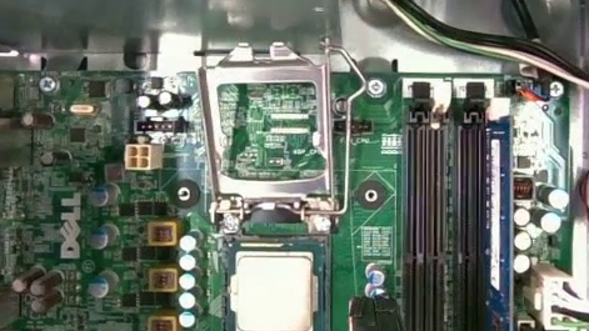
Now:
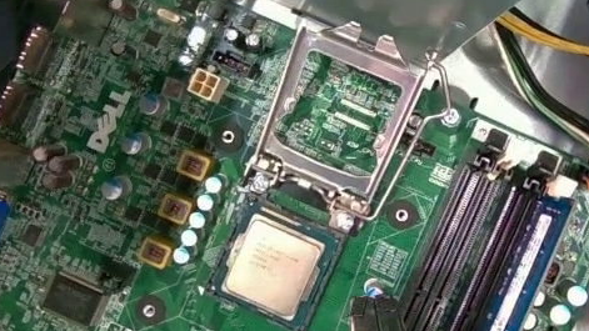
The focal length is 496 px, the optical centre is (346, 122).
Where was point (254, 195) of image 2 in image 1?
[230, 236]
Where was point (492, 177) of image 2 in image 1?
[436, 126]
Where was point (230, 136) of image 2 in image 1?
[186, 192]
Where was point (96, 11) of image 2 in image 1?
[14, 134]
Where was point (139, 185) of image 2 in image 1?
[124, 272]
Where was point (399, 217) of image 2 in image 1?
[370, 199]
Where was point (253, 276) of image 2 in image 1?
[260, 309]
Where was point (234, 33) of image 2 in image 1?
[145, 98]
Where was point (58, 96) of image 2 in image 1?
[15, 225]
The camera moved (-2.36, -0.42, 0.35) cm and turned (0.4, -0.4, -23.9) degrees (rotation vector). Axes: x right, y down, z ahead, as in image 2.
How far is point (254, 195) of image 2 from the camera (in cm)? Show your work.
In image 1: (230, 236)
Lens distortion: small
With the camera's turn undone = (230, 236) rotated by (-0.4, 0.4, 23.9) degrees = (197, 183)
Disparity in x = 197 - 254 = -57 px
Pixels from centre = 197 - 346 = -149 px
Depth = (focal length · move right - pixels from centre · move ahead) / disparity = (496 · (-2.36) - (-149) · 0.35) / (-57) = (-1170.56 - (-52.15)) / (-57) = -1118.41 / (-57) = 19.6 cm
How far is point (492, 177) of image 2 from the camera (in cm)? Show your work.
In image 1: (436, 126)
Lens distortion: small
With the camera's turn undone = (436, 126) rotated by (-0.4, 0.4, 23.9) degrees = (429, 166)
Disparity in x = 429 - 492 = -63 px
Pixels from centre = 429 - 346 = 83 px
Depth = (focal length · move right - pixels from centre · move ahead) / disparity = (496 · (-2.36) - 83 · 0.35) / (-63) = (-1170.56 - 29.05) / (-63) = -1199.61 / (-63) = 19.0 cm
